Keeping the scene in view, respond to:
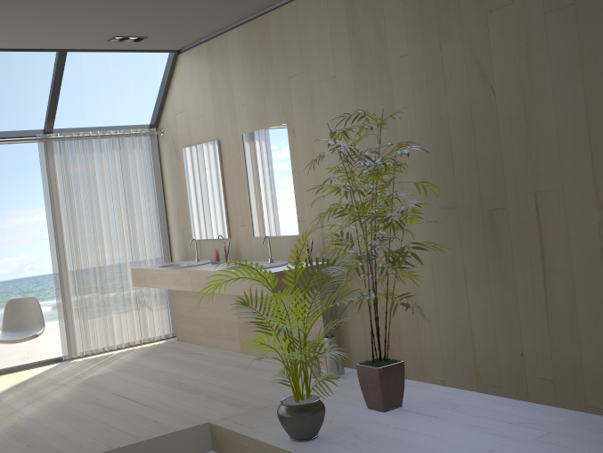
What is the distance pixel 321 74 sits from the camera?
564cm

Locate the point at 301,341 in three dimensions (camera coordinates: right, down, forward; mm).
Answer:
(-2, 635, 4364)

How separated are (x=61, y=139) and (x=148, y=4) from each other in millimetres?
2111

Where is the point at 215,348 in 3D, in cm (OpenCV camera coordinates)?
(-77, 109, 709)

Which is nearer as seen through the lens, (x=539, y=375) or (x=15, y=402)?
(x=539, y=375)

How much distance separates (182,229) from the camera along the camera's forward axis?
7645mm

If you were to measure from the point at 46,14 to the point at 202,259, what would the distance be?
278 centimetres

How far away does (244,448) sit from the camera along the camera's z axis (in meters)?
4.42

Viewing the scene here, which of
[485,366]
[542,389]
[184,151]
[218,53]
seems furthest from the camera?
[184,151]

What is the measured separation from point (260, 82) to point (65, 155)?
6.99 ft

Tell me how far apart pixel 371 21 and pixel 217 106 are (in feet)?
6.83

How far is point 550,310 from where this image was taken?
4.31 meters

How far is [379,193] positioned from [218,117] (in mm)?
2752

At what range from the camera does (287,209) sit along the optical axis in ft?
20.3

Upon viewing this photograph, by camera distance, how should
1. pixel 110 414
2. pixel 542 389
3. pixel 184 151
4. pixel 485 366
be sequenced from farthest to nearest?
pixel 184 151, pixel 110 414, pixel 485 366, pixel 542 389

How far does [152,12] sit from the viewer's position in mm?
5751

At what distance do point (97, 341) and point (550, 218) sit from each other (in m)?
4.56

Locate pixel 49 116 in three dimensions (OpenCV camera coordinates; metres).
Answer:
(-2.30, -1.00, 7.06)

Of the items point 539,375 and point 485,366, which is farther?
point 485,366

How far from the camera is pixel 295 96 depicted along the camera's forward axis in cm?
592

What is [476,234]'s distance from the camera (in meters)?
4.66

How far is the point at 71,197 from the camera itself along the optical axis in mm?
7187

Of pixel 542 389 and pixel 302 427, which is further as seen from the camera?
pixel 542 389
